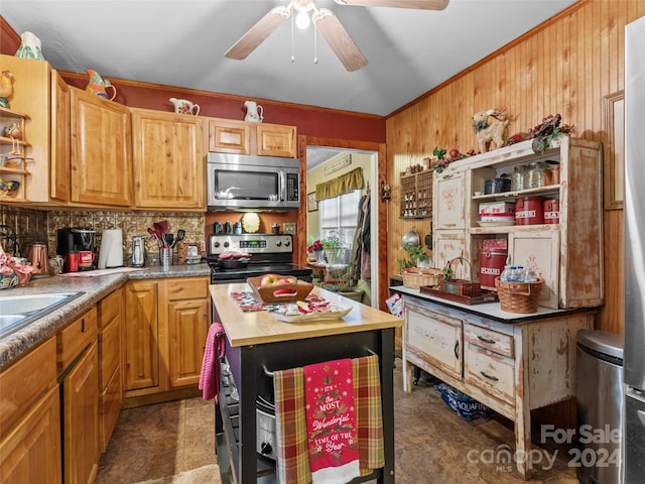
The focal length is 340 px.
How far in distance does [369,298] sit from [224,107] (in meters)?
2.93

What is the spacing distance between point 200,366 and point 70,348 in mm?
1451

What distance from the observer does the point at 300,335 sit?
3.67 feet

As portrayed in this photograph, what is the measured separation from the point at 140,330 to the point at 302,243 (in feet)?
5.54

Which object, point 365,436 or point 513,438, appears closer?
point 365,436

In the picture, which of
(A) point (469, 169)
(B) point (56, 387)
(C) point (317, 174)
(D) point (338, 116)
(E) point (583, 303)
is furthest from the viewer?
(C) point (317, 174)

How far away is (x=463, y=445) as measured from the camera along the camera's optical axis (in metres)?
2.03

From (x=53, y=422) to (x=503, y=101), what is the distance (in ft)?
10.3

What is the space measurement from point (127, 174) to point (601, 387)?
3378mm

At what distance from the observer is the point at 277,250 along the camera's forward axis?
3.40m

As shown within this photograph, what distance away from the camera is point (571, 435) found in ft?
6.75

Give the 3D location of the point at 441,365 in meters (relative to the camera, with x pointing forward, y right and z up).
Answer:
(2.28, 0.81, -0.84)

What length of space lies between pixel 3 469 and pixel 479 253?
8.63 ft

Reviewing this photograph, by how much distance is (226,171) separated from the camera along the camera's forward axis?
9.75ft

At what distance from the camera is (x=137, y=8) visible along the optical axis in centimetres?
204

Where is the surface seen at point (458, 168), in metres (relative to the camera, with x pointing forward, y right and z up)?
(2.56, 1.04, 0.56)

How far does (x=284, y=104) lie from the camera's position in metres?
3.51

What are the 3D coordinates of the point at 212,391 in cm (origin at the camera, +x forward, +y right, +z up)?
(151, -50, -68)

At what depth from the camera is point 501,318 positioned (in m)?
1.78

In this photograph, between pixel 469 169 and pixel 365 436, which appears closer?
pixel 365 436

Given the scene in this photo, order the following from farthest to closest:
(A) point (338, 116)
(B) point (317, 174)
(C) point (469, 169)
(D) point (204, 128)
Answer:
(B) point (317, 174) > (A) point (338, 116) > (D) point (204, 128) > (C) point (469, 169)

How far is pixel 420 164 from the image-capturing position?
10.9 ft
